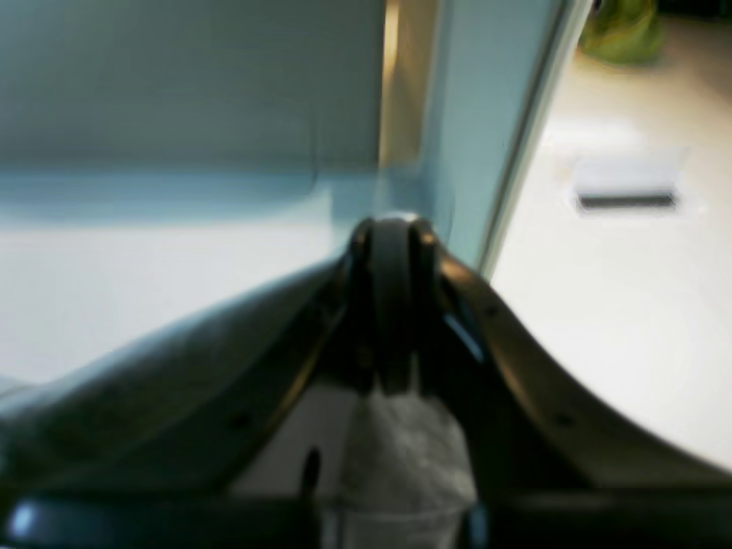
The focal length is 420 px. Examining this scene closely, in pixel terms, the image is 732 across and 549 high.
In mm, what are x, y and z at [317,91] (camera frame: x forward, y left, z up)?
(599, 66, 258)

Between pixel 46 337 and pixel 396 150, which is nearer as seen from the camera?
pixel 46 337

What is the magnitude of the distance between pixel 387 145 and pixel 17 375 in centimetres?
54.5

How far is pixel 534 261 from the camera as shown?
574mm

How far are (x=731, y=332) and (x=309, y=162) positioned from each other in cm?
64.9

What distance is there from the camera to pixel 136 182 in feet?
2.070

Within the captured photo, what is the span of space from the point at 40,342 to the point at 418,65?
58.5 centimetres

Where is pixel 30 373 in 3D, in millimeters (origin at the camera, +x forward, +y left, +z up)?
(433, 321, -95)

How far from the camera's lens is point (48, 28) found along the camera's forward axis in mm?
529

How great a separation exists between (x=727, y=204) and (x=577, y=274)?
1.353ft

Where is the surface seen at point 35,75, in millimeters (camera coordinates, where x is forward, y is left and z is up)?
(563, 412, 251)

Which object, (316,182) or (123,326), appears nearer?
(123,326)

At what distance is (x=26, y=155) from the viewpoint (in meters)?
0.636

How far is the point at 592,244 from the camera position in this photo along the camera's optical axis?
0.608 meters

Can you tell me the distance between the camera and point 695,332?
0.501 m

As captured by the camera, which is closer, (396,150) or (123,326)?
(123,326)

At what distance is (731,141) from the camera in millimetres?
869

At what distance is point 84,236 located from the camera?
0.553 meters

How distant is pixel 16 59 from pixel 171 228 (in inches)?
10.60

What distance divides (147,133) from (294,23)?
26.5 cm

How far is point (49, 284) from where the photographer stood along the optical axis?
0.502 m
